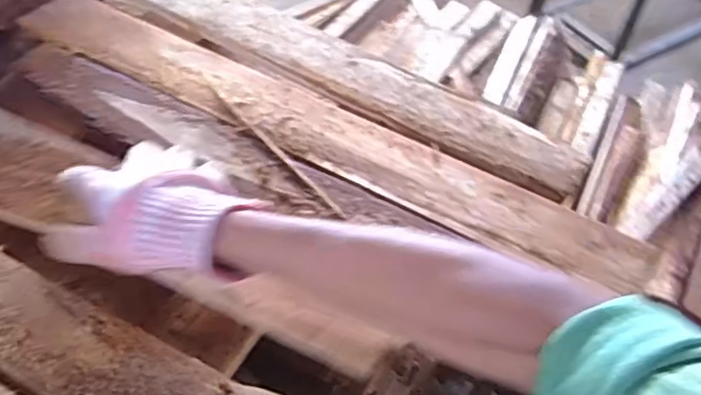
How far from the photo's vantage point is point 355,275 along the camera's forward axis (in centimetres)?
36.9

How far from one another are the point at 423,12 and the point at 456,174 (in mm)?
974

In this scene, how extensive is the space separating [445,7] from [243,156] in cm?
102.7

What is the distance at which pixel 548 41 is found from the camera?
133.6 centimetres

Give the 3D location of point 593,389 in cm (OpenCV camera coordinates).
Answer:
(10.8, 8.5, 27.6)

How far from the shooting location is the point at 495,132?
1.854ft

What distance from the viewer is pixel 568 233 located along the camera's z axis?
49.3cm

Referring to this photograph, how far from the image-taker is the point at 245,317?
44.6 cm

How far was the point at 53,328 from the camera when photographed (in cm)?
40.8

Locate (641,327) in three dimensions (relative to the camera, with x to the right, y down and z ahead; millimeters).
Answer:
(134, 60, 288)

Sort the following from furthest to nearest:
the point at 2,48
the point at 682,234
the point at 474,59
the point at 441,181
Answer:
the point at 474,59
the point at 682,234
the point at 2,48
the point at 441,181

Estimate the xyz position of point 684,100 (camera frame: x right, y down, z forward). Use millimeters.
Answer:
(640, -186, 1209)

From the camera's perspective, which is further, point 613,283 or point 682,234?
point 682,234

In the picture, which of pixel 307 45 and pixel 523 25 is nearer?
pixel 307 45

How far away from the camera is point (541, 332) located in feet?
1.031

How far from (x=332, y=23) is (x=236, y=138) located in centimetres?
88.1

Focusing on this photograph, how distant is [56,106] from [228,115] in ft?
0.527

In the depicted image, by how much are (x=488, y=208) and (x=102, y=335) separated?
1.013 feet

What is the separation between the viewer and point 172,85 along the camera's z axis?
589 mm

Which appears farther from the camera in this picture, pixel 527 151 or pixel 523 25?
pixel 523 25

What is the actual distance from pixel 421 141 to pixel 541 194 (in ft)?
0.371

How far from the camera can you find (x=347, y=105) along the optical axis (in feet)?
1.927

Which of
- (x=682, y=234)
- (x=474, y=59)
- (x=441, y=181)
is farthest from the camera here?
(x=474, y=59)
